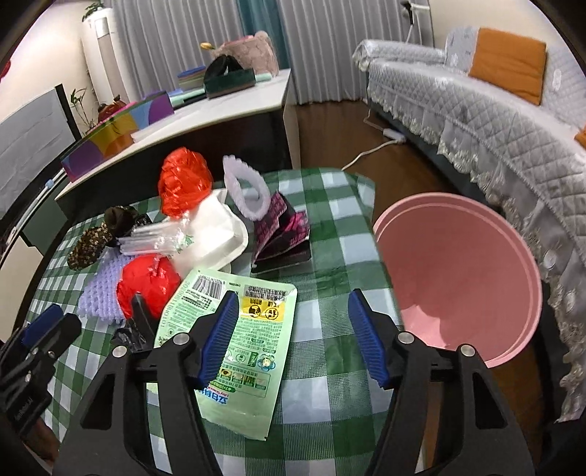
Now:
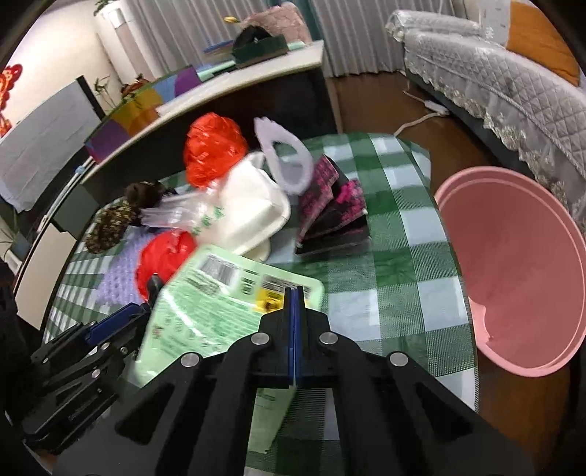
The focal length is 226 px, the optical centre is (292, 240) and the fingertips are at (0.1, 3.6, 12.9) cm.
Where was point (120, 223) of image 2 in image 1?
[97, 244]
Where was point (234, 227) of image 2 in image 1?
[203, 253]
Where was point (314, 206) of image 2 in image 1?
[267, 234]
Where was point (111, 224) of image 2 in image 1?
[90, 243]
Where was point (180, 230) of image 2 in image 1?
[159, 256]
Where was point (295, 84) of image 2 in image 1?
[258, 123]
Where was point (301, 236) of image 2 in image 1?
[255, 258]
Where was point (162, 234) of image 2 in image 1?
[141, 257]
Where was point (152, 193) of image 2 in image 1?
[128, 218]
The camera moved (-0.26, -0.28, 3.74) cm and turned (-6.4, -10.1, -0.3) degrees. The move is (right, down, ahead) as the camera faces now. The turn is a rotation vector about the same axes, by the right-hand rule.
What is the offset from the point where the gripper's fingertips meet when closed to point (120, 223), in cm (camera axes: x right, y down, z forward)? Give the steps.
In image 1: (97, 244)
Lens distortion: too large to triangulate
Estimated depth ≈ 20.7 cm
Right of the camera ≈ -20.3 cm
Down from the camera ≈ -2.0 cm
Offset = (right, down, depth) − fingertips = (-20.3, -2.0, 20.7) − (0.1, 3.6, 12.9) = (-20.4, -5.6, 7.8) cm
Would closing now pinch that exact spot? no
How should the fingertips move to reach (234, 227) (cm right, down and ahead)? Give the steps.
In image 1: (203, 253)
Lens distortion: too large to triangulate
Estimated depth ≈ 16.2 cm
Right of the camera ≈ -4.3 cm
Down from the camera ≈ -1.0 cm
Offset = (right, down, depth) − fingertips = (-4.3, -1.0, 16.2) − (0.1, 3.6, 12.9) = (-4.4, -4.6, 3.3) cm
Would closing now pinch that exact spot? no
